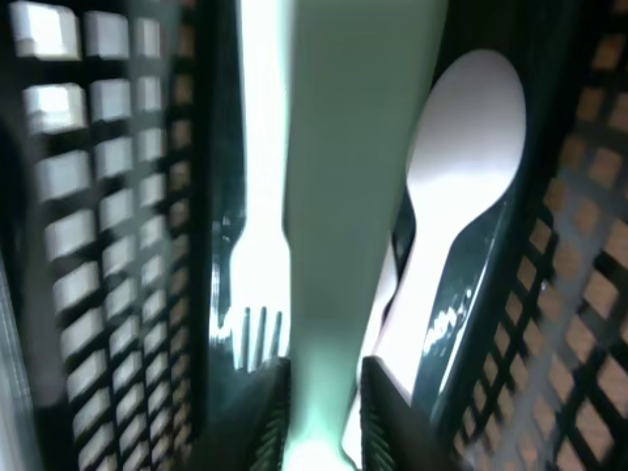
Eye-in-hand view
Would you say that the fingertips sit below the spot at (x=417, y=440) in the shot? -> No.
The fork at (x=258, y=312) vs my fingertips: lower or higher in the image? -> The fork at (x=258, y=312) is higher in the image.
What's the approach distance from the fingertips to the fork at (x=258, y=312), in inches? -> Around 2.4in to go.
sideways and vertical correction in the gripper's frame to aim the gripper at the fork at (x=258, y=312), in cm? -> Move the gripper 2.4cm left and 2.1cm down.
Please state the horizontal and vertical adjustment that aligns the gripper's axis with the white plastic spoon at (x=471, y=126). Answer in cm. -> Shift 4.4cm right and 4.8cm up.
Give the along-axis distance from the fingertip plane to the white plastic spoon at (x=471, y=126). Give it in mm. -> 56mm in the pointing direction.
